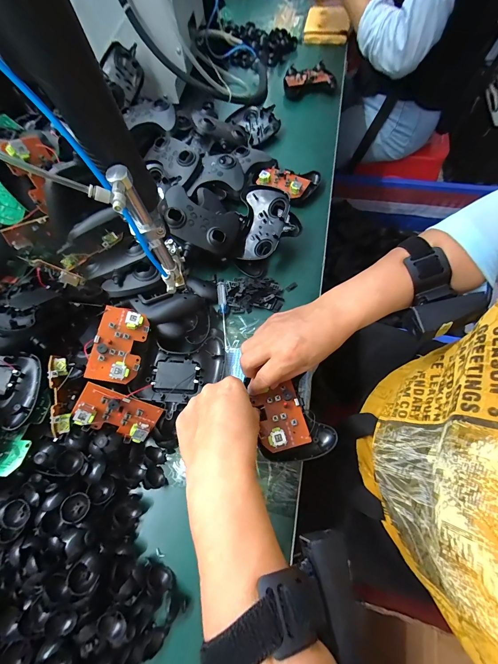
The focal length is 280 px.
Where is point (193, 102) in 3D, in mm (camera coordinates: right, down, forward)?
(-128, -530, 642)

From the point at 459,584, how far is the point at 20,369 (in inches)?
18.07

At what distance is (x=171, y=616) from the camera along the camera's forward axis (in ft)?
0.905

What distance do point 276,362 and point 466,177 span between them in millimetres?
1966

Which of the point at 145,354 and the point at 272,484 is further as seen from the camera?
the point at 145,354

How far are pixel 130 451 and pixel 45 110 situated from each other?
32.8 cm

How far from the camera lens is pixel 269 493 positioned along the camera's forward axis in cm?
32.8

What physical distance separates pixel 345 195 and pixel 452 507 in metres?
1.126

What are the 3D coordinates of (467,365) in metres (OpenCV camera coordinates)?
(0.174, 0.027, 0.221)

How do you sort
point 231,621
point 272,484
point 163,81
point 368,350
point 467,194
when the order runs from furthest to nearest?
1. point 467,194
2. point 163,81
3. point 368,350
4. point 272,484
5. point 231,621

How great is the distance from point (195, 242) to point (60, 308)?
0.197 metres

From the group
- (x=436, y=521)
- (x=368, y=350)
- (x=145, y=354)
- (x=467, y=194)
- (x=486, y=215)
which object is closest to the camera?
(x=436, y=521)

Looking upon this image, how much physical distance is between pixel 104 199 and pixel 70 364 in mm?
221

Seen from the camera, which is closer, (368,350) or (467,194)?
(368,350)

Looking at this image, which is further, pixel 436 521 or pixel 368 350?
pixel 368 350

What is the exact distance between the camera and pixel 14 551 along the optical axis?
280mm

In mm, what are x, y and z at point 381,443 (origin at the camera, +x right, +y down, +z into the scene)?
(161, 136, 339)

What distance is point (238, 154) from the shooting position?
1.753 ft

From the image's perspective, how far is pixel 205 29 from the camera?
65.7 centimetres

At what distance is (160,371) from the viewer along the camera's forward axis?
14.22 inches

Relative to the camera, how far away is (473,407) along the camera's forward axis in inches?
8.04

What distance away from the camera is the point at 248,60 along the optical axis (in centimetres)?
70.6

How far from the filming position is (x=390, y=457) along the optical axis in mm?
312
